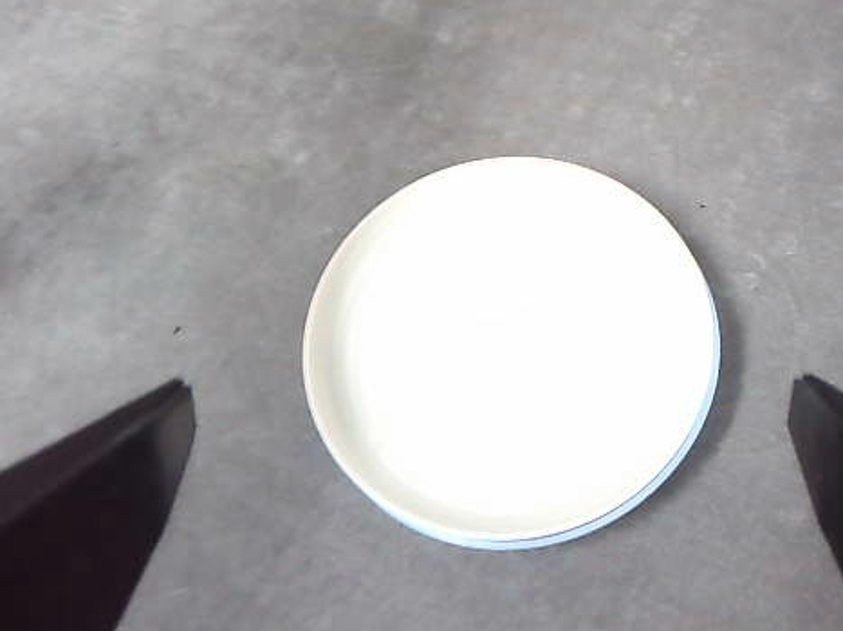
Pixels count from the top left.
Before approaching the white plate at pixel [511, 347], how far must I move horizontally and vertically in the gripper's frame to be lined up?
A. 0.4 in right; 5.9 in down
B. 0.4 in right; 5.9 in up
A. 0.4 in right; 5.9 in down
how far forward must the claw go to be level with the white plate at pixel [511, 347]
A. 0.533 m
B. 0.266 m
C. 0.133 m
B. 0.266 m
